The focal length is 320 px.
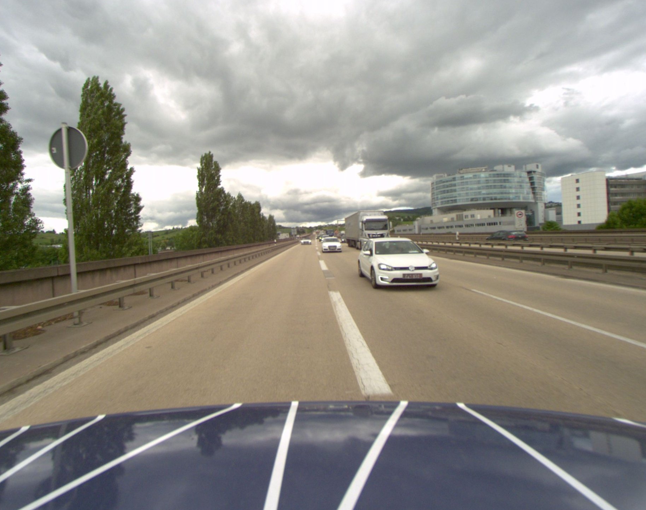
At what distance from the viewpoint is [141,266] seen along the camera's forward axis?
9125mm

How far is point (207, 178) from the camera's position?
53.1m

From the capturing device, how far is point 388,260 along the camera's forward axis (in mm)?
10924

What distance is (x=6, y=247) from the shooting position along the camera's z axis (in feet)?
47.3

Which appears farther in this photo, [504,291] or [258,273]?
[258,273]

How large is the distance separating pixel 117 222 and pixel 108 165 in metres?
4.72

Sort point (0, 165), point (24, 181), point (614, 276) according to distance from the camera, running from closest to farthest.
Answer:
point (614, 276) < point (0, 165) < point (24, 181)

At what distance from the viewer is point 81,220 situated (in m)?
22.3

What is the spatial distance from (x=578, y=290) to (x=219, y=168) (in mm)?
52252

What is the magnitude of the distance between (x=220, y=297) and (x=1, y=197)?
14360 mm

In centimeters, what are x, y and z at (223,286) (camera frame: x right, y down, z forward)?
(-359, 112, 1130)

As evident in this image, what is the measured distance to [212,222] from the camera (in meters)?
55.0

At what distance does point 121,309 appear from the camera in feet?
22.3

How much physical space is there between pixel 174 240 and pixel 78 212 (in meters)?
40.3

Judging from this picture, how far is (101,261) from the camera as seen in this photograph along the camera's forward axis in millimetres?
22397

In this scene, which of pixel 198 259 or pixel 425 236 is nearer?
pixel 198 259

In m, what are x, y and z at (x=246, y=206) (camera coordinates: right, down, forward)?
(-17.99, -11.37, 73.64)

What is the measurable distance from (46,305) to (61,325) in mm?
1835

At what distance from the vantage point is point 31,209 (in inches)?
621

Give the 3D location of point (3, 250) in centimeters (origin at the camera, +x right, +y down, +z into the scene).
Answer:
(-1563, -22, 1450)

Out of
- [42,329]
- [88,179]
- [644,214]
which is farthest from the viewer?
[644,214]

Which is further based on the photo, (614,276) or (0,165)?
(0,165)

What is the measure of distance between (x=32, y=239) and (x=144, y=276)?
1243 cm
